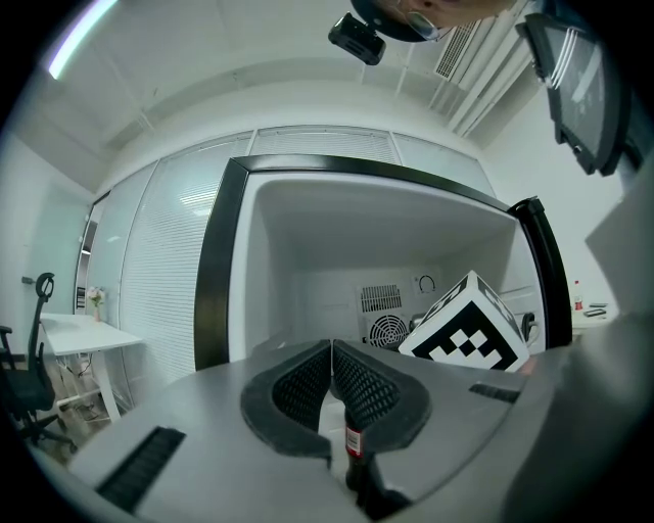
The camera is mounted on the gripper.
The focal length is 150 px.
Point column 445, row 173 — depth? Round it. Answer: 101 cm, roughly.
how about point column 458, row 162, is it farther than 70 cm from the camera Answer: Yes
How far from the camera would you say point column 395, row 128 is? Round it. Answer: 108 cm.
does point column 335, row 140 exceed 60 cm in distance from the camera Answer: Yes
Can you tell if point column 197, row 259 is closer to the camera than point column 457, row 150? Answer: Yes
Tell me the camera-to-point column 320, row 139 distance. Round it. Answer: 97 cm.
